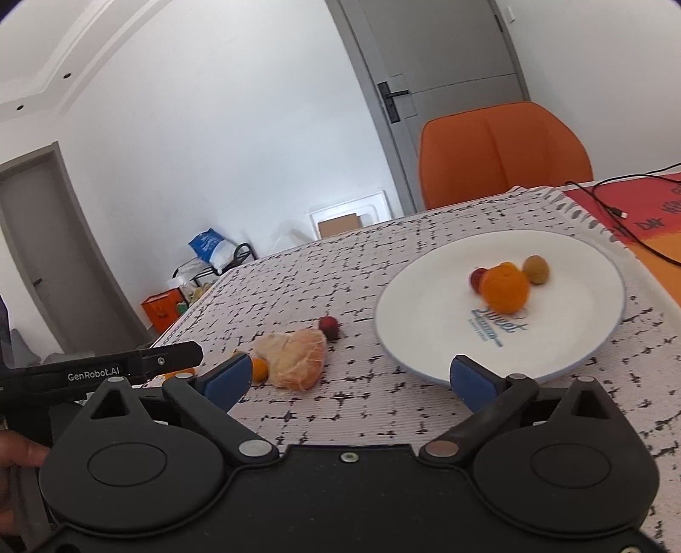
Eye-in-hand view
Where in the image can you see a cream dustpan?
Not in this picture

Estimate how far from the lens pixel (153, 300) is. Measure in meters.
2.26 m

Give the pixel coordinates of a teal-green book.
Not in the image

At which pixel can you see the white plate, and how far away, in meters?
(426, 306), 0.29 m

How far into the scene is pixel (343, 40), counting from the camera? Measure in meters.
1.33 m

